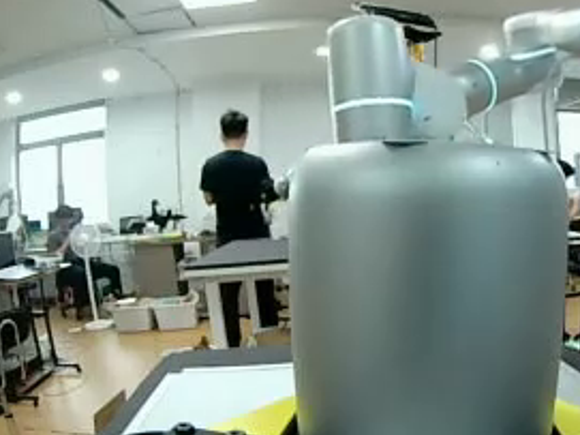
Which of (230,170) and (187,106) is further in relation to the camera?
(187,106)

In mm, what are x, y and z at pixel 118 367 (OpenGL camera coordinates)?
(-1260, -995, -2909)

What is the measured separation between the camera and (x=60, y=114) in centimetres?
571.8

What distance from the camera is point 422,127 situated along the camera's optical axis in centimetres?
53.2

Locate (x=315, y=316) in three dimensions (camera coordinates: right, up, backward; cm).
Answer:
(0.4, -1.8, -8.1)

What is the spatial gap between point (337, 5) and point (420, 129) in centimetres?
348.5

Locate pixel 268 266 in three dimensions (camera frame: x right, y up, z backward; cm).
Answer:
(-8.6, -18.7, -175.6)

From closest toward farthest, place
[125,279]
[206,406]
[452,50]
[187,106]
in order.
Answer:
1. [206,406]
2. [452,50]
3. [125,279]
4. [187,106]

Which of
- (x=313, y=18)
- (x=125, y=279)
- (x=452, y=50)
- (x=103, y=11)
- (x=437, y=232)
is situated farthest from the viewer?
(x=125, y=279)

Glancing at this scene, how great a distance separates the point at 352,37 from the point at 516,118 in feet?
16.523

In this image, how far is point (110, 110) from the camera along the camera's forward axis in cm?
561.4

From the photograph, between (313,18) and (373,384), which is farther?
(313,18)

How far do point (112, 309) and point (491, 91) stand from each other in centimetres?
381.1

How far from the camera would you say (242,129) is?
10.194 ft

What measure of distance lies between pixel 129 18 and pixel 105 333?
8.795 feet

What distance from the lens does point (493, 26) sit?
12.421 feet

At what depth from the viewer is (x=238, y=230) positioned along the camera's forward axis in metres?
3.060

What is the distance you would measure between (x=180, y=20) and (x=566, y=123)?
4376mm

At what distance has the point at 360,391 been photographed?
7.4 centimetres

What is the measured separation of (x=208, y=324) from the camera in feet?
12.610

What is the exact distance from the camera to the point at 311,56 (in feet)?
15.336

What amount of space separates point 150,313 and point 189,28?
2.491m

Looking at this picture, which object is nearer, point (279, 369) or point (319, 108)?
point (279, 369)
